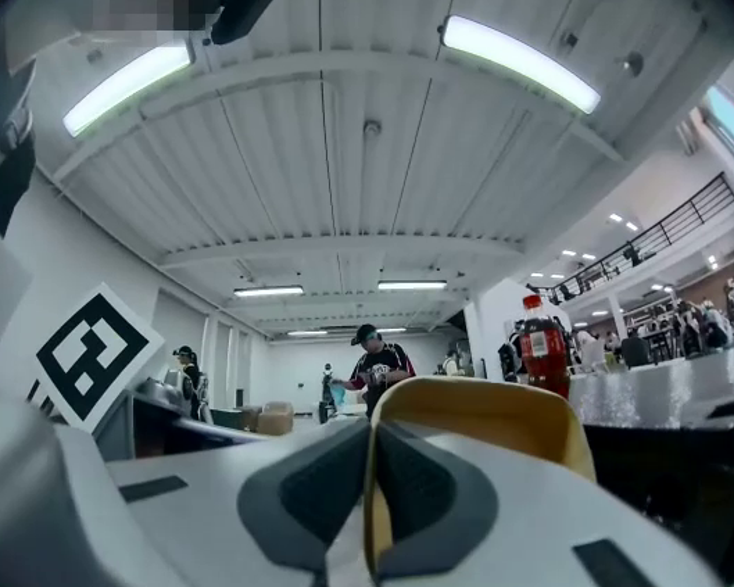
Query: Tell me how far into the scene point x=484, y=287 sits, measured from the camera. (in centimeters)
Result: It's 379.7 cm away.
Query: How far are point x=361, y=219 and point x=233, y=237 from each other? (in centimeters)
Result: Around 166.3 cm.
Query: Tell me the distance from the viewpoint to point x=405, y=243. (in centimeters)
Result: Close to 270.2 cm.
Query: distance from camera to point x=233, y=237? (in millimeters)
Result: Close to 2455 mm.
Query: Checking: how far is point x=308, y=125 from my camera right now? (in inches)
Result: Estimated at 54.6 in.
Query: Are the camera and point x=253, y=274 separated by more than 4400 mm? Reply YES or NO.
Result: NO
